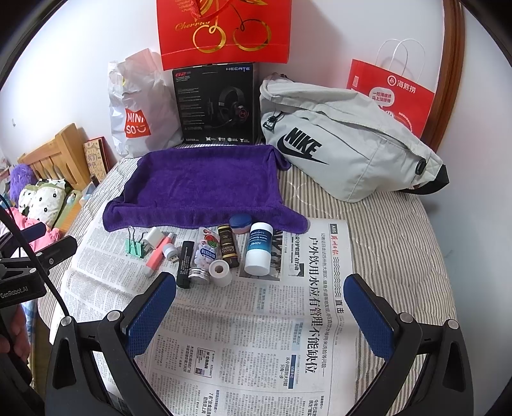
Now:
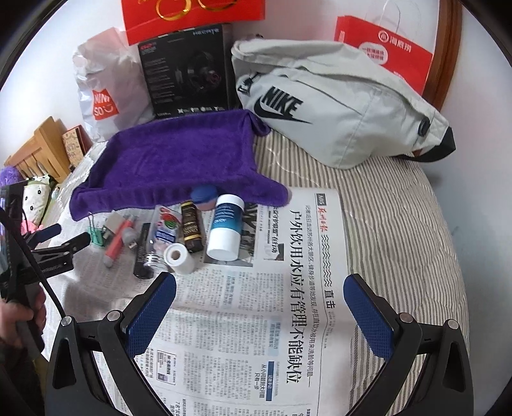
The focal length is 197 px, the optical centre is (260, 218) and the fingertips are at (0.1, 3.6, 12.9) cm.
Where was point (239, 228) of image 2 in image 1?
[270, 250]
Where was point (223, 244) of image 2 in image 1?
[258, 262]
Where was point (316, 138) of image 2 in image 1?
[330, 176]
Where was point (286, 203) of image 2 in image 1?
[306, 231]
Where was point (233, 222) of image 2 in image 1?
[266, 245]
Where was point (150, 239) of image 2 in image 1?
[195, 255]
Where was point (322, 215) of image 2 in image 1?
[334, 241]
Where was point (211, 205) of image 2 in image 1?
[245, 230]
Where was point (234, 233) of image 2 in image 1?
[267, 253]
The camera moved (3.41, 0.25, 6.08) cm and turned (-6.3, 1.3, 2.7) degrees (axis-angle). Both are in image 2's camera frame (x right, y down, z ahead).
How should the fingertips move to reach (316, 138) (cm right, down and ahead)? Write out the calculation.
Match in image 1: (330, 176)
Lens distortion: too large to triangulate
Depth ≈ 28.9 cm
Right of the camera ≈ 8.9 cm
Down from the camera ≈ -12.8 cm
Offset = (right, down, depth) - fingertips = (8.9, -12.8, 28.9) - (0.1, 3.6, 12.9) = (8.8, -16.4, 16.0) cm
Between the fingers? no
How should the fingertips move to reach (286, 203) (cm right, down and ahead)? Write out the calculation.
Match in image 1: (306, 231)
Lens distortion: too large to triangulate
Depth ≈ 26.5 cm
Right of the camera = (x - centre x) * depth / focal length = (286 - 260) * 26.5 / 197 = 3.5 cm
Down from the camera = (y - centre y) * depth / focal length = (203 - 218) * 26.5 / 197 = -2.0 cm
Offset = (right, down, depth) - fingertips = (3.5, -2.0, 26.5) - (0.1, 3.6, 12.9) = (3.4, -5.6, 13.6) cm
Between the fingers? no
